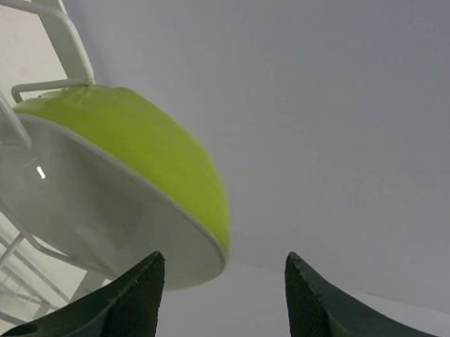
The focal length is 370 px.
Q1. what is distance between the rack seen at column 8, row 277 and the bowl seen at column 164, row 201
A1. 44.0 cm

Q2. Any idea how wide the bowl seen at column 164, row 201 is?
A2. 9.1 cm

